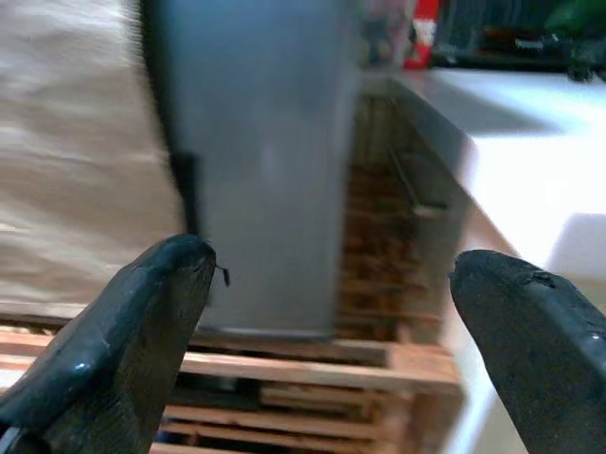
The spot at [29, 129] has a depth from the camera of twenty-two centimetres.
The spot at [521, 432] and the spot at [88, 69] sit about twenty-three centimetres from each other.
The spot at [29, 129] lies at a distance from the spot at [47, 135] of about one centimetre.
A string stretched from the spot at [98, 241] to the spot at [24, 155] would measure seven centimetres.
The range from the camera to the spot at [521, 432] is eight centimetres.
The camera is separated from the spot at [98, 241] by twenty-six centimetres.
